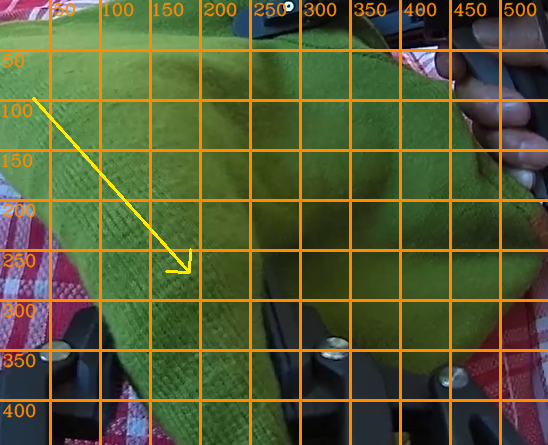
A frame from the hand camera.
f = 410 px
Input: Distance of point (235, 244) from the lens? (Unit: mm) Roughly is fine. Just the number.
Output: 95
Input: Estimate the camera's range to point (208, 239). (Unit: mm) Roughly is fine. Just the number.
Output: 90
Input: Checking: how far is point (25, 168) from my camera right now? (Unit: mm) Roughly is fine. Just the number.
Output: 107
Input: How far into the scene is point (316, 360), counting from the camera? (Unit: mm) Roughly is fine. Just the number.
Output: 81
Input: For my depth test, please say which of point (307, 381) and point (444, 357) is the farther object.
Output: point (444, 357)
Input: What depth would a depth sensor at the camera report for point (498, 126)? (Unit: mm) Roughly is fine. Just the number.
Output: 169
